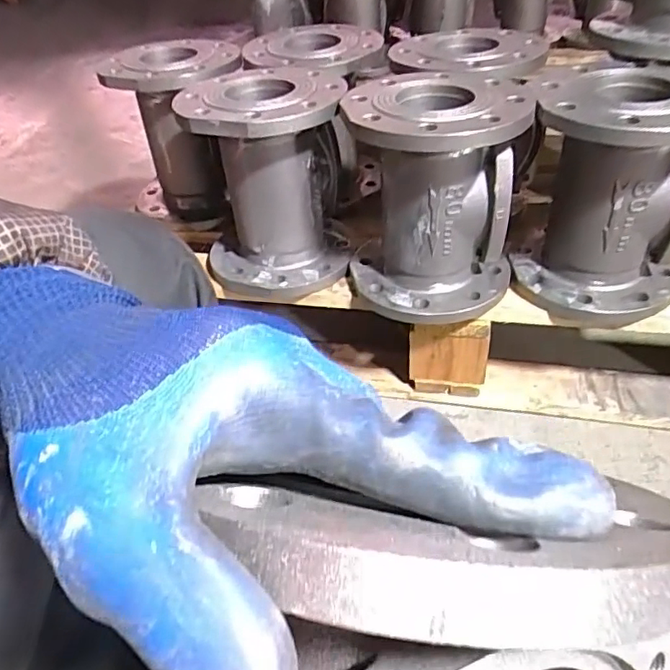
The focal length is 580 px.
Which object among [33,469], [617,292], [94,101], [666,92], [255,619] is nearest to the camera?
[255,619]

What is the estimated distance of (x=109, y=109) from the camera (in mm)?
1840

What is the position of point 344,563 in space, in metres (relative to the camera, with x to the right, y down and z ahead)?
(0.002, 0.047, 0.119)

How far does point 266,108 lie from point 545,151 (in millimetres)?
503

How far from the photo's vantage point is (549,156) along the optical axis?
0.906 m

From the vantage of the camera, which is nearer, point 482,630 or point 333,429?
point 482,630

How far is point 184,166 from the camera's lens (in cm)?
83.4

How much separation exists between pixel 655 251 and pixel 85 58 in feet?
7.444

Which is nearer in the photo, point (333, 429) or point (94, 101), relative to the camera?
point (333, 429)

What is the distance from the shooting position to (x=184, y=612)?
113mm

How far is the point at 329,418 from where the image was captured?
0.143 meters

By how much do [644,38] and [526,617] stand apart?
0.660 m

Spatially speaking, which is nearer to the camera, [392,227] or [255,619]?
[255,619]

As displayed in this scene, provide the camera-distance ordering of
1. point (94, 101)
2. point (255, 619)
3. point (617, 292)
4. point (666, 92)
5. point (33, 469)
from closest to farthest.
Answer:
point (255, 619) < point (33, 469) < point (666, 92) < point (617, 292) < point (94, 101)

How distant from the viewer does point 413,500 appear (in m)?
0.139

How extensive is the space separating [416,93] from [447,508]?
562mm

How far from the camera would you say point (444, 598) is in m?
0.118

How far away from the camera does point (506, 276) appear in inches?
27.21

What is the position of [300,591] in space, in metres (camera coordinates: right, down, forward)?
(-0.007, 0.054, 0.121)

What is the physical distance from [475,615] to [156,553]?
0.218 feet

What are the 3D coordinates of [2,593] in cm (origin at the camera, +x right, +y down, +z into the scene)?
(-15.1, 11.7, 26.2)

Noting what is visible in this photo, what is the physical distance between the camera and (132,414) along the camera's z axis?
0.454 feet

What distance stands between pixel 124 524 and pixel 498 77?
0.630 m
